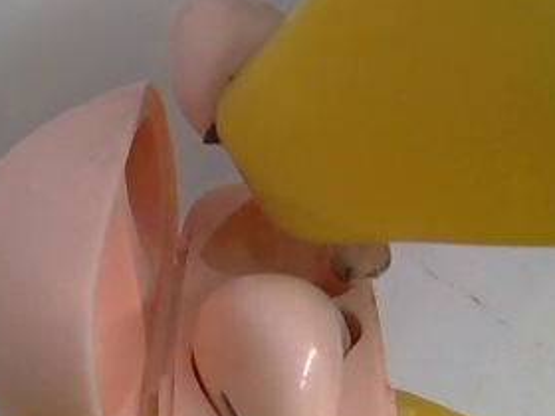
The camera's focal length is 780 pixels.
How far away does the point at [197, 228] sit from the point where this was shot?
Looks like 8.4 cm.

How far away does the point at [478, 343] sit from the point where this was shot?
Looks like 23.6 cm.

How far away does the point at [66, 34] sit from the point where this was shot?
Looks like 26.7 cm.

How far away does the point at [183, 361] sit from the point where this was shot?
Looks like 6.9 cm.

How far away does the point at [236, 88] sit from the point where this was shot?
Looks like 6.5 cm.

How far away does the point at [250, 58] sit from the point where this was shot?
Looks like 6.7 cm.

